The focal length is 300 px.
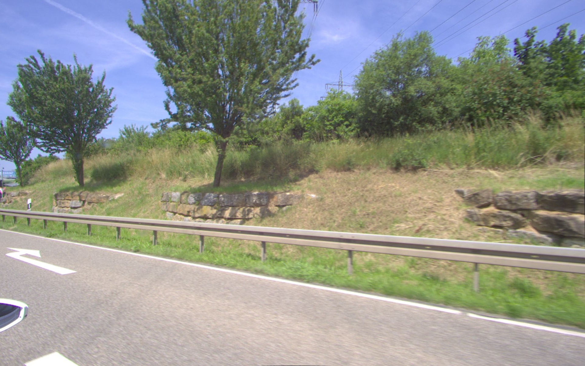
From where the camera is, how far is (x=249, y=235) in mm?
6619

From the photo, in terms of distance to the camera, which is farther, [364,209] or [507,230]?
[364,209]

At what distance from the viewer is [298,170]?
12.0m

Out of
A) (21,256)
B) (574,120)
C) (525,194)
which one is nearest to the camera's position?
(525,194)

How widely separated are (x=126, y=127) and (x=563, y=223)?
27.7 m

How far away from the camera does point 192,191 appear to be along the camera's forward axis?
36.7 ft

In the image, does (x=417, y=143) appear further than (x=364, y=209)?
Yes

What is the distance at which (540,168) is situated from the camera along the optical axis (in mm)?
7832

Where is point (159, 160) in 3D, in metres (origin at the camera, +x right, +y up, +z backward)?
(-7.65, 1.56, -17.13)

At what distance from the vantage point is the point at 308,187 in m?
10.5

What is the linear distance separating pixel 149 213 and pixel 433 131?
1188 centimetres

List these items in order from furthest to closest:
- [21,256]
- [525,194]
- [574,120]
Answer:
[574,120], [21,256], [525,194]

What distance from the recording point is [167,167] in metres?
16.4

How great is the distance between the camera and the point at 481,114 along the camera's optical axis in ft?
31.7

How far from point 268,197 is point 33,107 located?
13.5 m

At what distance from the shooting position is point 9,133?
23.5 metres

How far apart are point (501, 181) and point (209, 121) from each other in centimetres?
861

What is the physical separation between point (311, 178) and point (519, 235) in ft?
21.2

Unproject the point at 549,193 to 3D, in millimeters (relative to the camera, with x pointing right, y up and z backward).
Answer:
(4943, -86, -5756)

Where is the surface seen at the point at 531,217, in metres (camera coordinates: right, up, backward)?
(4.78, -0.55, -5.99)

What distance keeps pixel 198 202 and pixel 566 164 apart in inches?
429

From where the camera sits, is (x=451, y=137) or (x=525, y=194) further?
(x=451, y=137)

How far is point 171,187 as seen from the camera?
1449 centimetres
